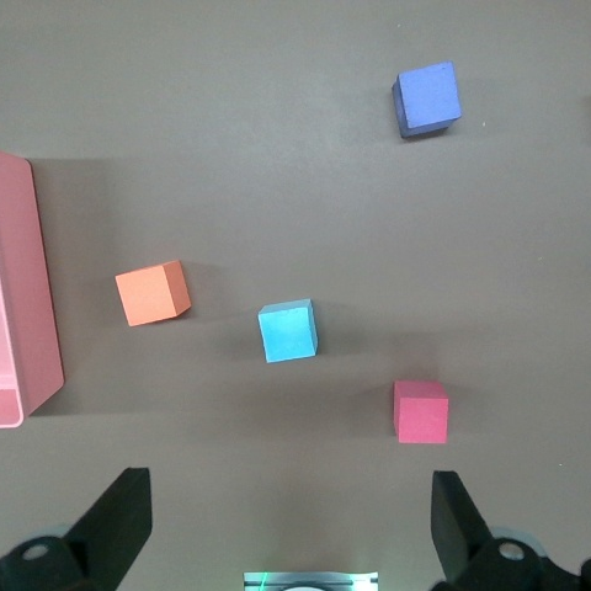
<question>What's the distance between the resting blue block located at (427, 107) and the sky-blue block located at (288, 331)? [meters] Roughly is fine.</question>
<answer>0.29 m</answer>
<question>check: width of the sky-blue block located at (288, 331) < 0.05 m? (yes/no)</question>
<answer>no</answer>
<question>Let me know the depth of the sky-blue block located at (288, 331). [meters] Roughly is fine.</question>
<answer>0.55 m</answer>
